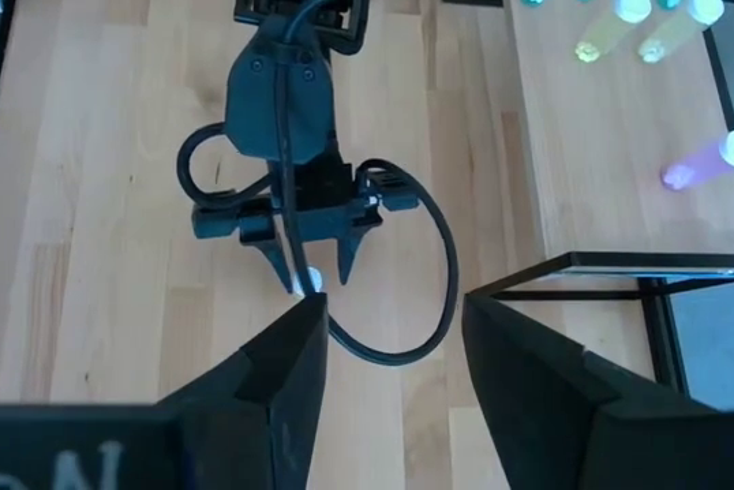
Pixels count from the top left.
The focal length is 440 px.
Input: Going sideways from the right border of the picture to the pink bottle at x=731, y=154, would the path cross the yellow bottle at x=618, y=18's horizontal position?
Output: no
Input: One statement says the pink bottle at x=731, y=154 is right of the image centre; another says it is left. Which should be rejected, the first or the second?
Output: the second
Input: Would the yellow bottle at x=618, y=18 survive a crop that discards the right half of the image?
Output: no
